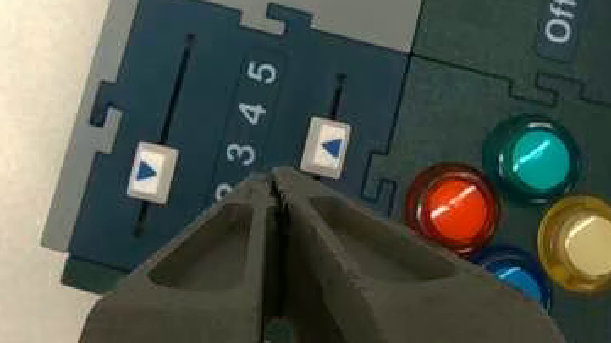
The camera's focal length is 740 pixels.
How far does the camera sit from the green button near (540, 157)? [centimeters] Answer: I'd estimate 24.8 centimeters.
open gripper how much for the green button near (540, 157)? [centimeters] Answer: Something like 2.2 centimeters.
